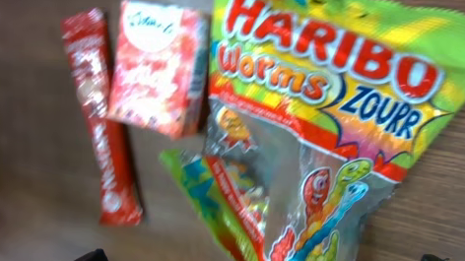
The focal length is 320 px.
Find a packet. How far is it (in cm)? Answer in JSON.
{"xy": [84, 28], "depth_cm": 22.3}
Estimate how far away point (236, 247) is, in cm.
17.5
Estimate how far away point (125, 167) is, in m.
0.234
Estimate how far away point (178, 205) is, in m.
0.234
